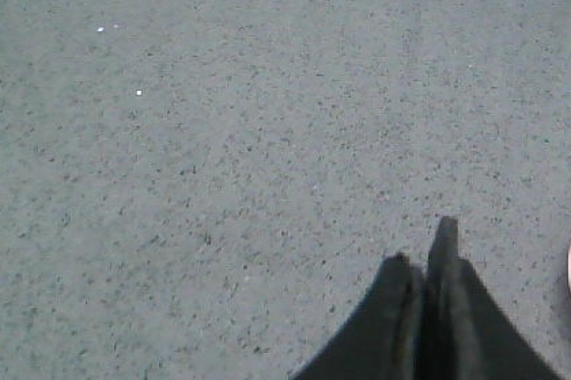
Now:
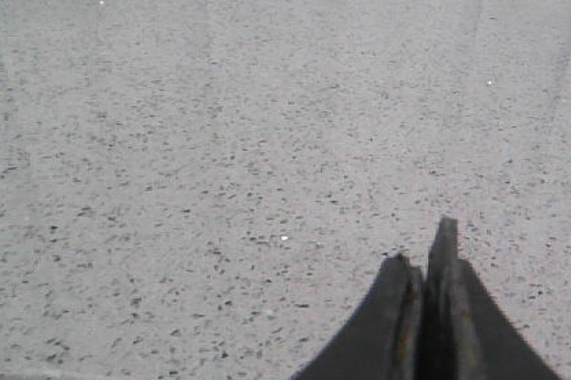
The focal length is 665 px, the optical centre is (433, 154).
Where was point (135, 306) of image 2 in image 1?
out of view
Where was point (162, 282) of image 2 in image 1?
out of view
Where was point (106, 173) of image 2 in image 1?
out of view
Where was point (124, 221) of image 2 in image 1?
out of view
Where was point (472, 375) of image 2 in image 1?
on the gripper
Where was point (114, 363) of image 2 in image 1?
out of view
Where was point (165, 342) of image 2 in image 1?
out of view
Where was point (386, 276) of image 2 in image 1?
on the gripper
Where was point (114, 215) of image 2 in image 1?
out of view
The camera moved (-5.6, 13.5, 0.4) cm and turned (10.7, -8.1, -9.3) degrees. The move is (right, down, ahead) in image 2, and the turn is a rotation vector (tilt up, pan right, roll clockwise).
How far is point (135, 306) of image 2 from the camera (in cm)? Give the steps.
Same point in image 1: out of view, so can't triangulate
Estimated depth ≈ 20.4 cm
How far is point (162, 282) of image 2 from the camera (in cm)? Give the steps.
Same point in image 1: out of view, so can't triangulate
Estimated depth ≈ 21.5 cm
